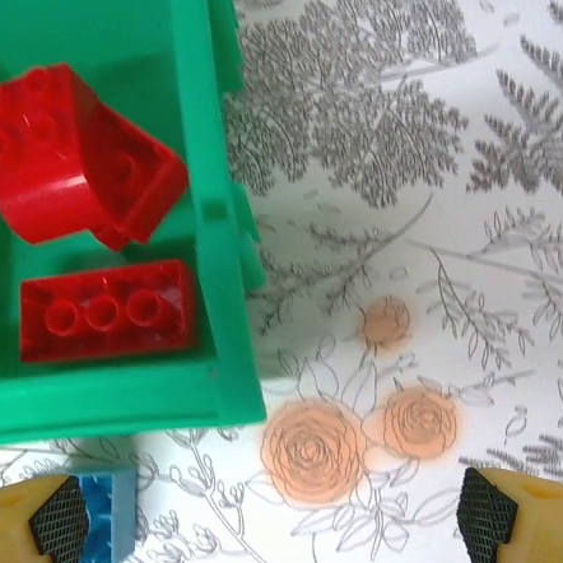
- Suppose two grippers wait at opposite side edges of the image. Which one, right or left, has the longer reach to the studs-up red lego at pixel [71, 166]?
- Right.
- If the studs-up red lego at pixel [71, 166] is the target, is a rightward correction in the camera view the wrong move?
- Yes.
